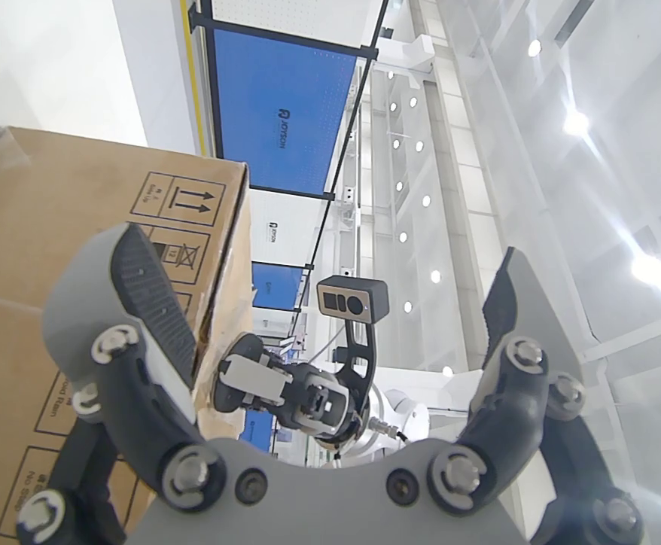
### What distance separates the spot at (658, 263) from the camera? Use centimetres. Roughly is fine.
About 406 cm from the camera.

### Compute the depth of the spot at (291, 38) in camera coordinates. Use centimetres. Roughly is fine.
It's 205 cm away.

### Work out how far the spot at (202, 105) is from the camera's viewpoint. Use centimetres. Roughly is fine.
The camera is 246 cm from the spot at (202, 105).

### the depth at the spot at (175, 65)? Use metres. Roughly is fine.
It's roughly 1.89 m from the lens.

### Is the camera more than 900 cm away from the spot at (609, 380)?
no

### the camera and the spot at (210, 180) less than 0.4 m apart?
yes

